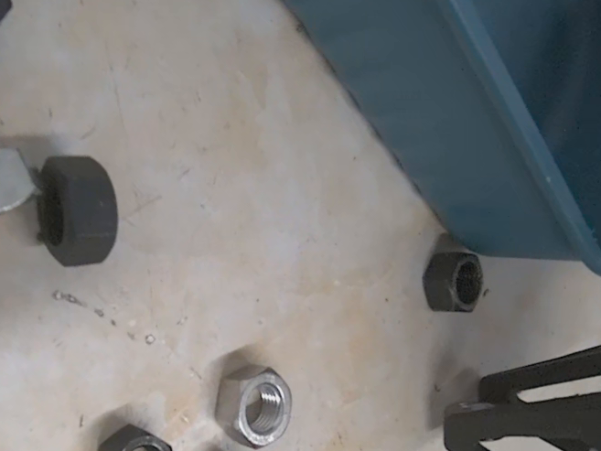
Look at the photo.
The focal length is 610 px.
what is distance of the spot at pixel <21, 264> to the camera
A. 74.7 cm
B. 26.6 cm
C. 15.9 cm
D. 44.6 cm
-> C.
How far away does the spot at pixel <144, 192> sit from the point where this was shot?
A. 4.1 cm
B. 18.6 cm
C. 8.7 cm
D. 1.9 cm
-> B.
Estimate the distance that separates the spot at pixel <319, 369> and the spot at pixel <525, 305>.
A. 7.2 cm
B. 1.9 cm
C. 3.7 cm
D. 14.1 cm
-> D.
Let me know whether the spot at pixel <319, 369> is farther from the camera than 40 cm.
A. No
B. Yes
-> A.
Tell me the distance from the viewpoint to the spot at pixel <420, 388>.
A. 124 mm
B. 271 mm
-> B.
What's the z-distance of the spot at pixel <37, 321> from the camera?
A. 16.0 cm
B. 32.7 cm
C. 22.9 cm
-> A.
